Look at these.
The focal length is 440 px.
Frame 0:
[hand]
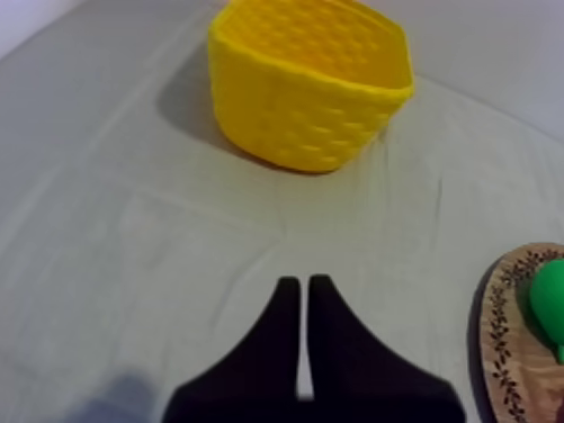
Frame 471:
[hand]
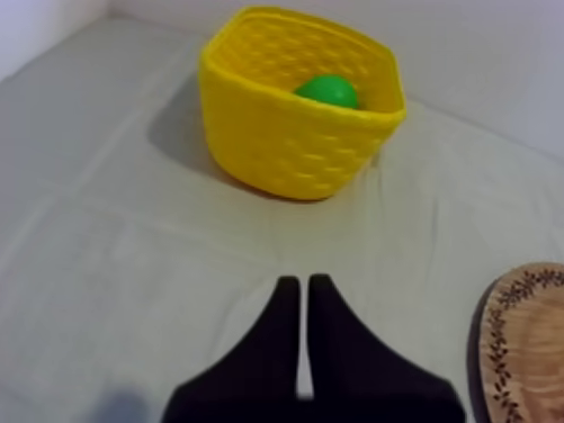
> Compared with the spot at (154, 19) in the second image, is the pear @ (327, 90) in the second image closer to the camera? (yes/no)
Yes.
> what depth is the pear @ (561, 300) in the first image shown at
Its depth is about 34.2 centimetres.
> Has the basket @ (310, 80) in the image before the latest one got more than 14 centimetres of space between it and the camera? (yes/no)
Yes.
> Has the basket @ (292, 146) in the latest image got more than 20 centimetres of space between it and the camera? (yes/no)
Yes.
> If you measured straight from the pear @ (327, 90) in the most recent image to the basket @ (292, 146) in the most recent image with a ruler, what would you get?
Around 13.9 centimetres, point to point.
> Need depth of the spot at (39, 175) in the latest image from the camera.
Around 39.1 centimetres.
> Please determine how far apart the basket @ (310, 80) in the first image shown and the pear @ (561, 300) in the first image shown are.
Looks like 30.5 centimetres.
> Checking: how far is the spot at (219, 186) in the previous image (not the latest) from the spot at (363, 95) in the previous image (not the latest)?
That's roughly 15.6 centimetres.
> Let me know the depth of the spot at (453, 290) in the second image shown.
The spot at (453, 290) in the second image shown sits about 39.9 centimetres away.
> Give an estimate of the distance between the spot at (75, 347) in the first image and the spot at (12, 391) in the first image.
~5.8 centimetres
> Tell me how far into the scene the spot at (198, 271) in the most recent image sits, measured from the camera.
Somewhere near 35.4 centimetres.
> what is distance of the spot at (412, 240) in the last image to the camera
Around 44.4 centimetres.
